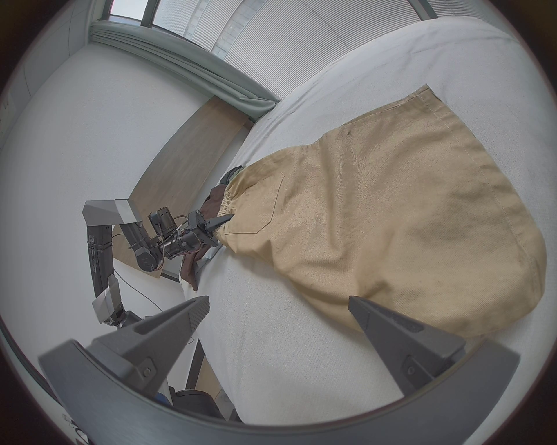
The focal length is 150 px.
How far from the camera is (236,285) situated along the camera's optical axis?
0.265 metres

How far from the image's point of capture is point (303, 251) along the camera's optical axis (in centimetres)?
14.5

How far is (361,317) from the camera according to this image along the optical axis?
0.072 m

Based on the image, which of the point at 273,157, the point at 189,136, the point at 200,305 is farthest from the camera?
the point at 189,136

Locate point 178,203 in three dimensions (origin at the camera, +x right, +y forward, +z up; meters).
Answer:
(-0.637, 0.858, 0.124)

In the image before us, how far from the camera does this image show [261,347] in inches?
6.18

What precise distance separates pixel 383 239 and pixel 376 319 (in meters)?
0.077

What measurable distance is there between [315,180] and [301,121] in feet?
1.037

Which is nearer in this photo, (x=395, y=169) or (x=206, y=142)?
(x=395, y=169)

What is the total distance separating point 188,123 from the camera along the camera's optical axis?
0.905 m

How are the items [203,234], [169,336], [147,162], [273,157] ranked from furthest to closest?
[147,162], [203,234], [273,157], [169,336]

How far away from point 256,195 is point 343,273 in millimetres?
215

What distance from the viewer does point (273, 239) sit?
0.171m

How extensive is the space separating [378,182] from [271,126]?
65.8 cm

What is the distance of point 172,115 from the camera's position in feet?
2.807

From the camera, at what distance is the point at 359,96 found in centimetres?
23.7

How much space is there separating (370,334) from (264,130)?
2.935ft

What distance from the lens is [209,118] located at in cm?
100.1

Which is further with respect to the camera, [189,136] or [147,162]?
[189,136]

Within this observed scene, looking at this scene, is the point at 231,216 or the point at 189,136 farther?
the point at 189,136

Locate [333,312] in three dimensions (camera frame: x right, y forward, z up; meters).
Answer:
(0.045, 0.106, -0.072)

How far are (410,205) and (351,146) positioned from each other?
0.113 m

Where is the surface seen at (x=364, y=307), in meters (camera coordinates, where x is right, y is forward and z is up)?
(0.048, 0.070, -0.047)
